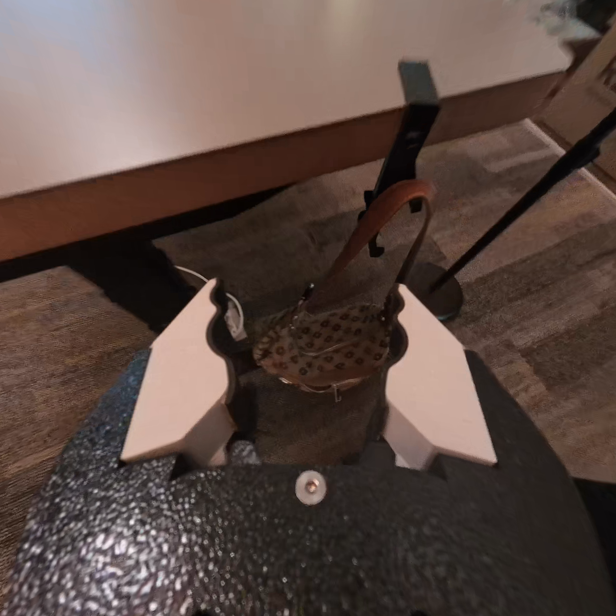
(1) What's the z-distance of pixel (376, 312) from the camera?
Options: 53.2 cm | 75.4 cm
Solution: 53.2 cm
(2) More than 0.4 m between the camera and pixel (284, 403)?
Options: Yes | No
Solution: Yes
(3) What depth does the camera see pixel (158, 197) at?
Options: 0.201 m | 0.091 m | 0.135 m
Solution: 0.135 m
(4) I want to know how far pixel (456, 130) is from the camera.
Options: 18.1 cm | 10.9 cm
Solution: 18.1 cm
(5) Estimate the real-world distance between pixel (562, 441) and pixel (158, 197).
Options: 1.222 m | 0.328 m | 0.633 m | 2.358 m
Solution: 1.222 m
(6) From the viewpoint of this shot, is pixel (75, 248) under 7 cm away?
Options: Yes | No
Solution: No
